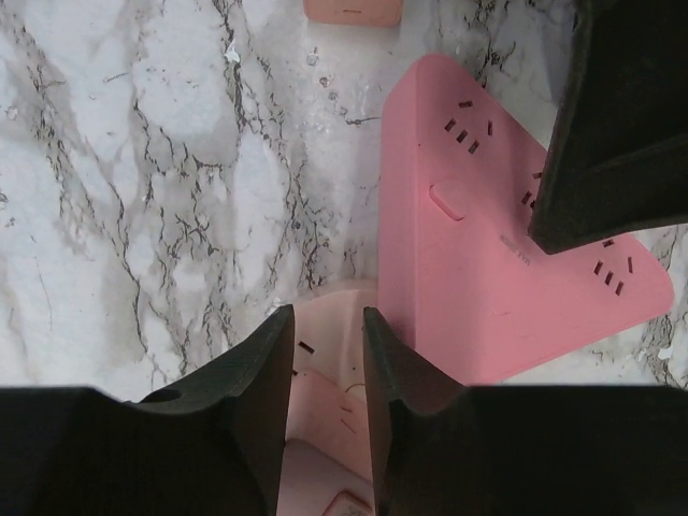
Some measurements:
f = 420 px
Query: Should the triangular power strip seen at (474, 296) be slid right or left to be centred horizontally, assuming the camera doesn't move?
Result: left
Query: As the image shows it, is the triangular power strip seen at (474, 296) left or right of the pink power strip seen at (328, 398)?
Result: right
